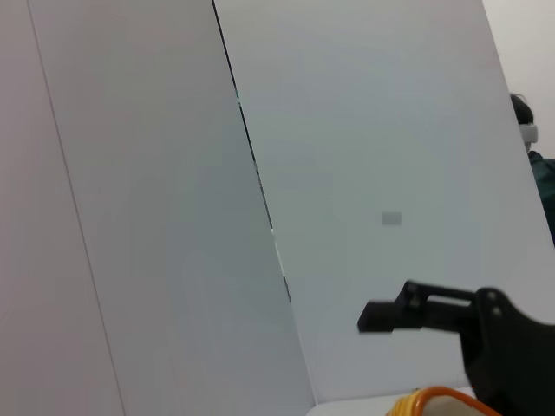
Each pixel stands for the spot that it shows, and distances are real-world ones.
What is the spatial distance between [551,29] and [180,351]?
1602 millimetres

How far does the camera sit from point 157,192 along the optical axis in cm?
64.4

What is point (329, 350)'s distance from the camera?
2.811 ft

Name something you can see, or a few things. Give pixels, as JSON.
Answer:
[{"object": "orange strap", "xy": [426, 400]}]

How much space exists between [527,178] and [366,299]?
0.289 meters

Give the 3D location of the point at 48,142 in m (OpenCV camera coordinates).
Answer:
(-0.217, -0.066, 0.520)

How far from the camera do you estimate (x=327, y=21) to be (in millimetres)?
824

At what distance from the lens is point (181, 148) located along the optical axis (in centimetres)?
71.5

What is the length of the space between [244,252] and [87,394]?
1.139 ft

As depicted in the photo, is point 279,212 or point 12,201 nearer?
point 12,201

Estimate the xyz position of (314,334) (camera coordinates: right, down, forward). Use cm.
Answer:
(7.0, 20.3, 86.6)

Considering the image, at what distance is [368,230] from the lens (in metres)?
0.821

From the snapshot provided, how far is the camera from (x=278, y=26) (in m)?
0.856

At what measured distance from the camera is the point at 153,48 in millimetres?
716

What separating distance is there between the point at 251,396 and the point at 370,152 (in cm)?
39.6

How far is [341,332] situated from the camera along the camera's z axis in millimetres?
849

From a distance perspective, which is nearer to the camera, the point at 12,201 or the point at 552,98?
the point at 12,201

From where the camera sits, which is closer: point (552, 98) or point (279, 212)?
point (279, 212)
